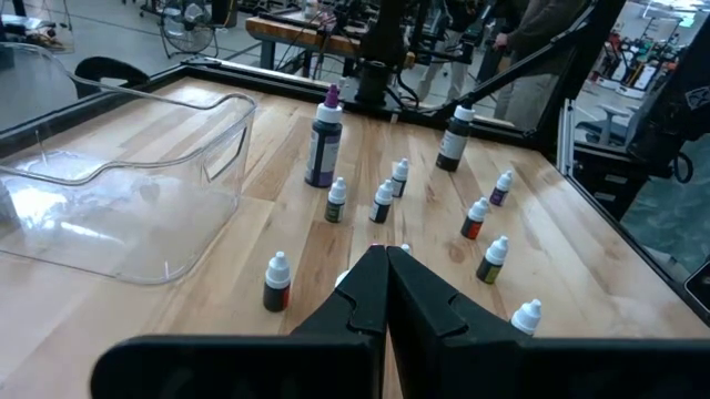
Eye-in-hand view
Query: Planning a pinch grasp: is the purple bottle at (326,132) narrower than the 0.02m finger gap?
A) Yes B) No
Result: B
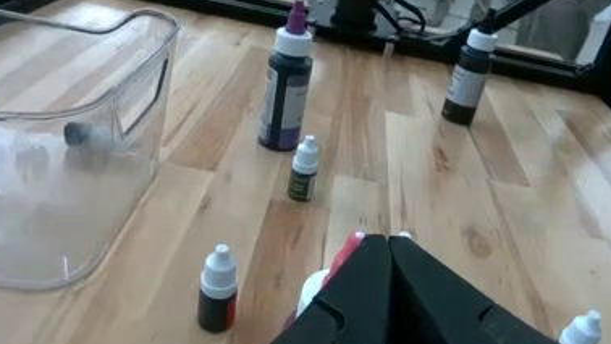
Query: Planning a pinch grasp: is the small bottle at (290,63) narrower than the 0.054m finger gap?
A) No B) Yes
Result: B
